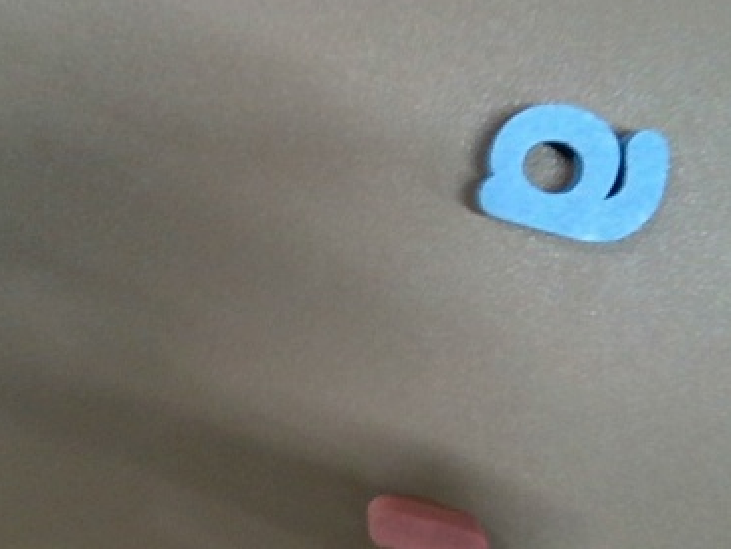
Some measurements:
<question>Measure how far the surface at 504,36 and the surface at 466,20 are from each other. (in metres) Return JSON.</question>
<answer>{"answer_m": 0.008}</answer>
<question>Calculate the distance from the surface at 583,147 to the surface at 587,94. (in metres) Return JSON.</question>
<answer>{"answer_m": 0.013}</answer>
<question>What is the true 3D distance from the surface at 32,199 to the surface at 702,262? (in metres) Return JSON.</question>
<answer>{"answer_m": 0.137}</answer>
